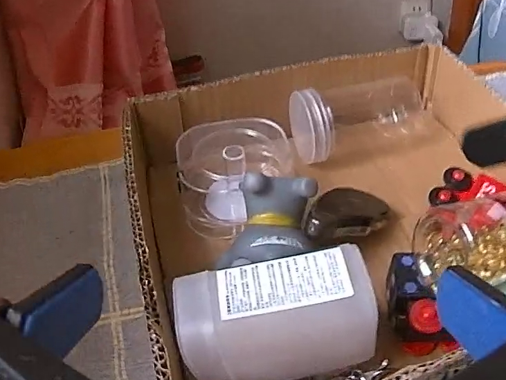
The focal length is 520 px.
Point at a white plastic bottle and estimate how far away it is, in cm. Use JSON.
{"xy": [301, 315], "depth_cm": 20.0}
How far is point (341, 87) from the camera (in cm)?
39.1
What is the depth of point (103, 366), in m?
0.26
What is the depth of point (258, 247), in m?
0.25
